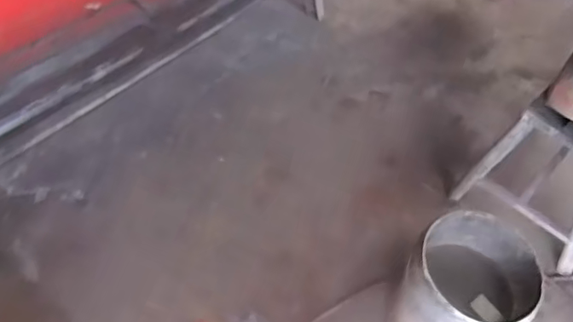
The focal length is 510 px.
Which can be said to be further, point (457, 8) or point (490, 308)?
point (457, 8)

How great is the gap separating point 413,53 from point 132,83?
3.983 ft

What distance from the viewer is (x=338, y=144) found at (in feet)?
5.823

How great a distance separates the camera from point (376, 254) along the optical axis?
5.429 feet

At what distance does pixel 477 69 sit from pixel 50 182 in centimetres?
170.5

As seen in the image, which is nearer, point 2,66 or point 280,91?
point 2,66

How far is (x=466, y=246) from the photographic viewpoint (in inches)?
53.21

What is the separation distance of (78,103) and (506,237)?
4.458 feet

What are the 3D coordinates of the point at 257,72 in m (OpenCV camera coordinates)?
(-0.128, -0.397, 2.247)

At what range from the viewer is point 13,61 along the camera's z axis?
4.993 ft

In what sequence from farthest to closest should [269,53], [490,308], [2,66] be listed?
1. [269,53]
2. [2,66]
3. [490,308]

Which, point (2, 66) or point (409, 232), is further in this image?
point (409, 232)

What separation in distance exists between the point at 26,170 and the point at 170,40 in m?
0.644

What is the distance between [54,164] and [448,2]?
72.82 inches

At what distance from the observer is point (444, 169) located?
5.922 ft

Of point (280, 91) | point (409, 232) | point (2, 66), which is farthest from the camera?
point (280, 91)

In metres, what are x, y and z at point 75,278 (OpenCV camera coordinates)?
(-0.635, 0.348, 1.565)

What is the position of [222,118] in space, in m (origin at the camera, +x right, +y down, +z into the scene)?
(-0.253, -0.170, 1.995)

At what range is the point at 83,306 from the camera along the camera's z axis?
154.0cm

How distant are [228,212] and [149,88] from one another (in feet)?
1.796

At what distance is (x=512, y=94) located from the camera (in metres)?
2.074

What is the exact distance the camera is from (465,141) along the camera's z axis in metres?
1.805

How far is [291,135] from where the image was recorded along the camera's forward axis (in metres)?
1.766
